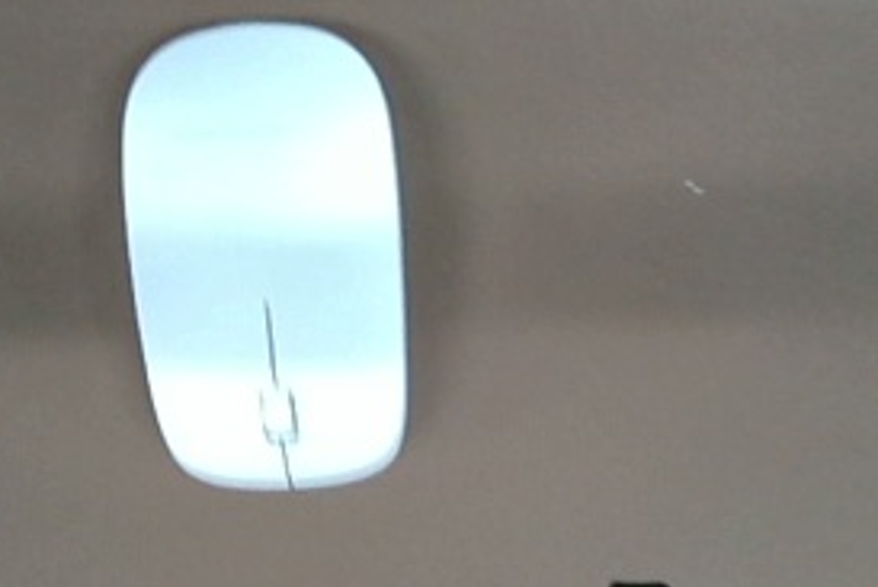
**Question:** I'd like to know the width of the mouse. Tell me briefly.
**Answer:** I'd say 60 millimeters.

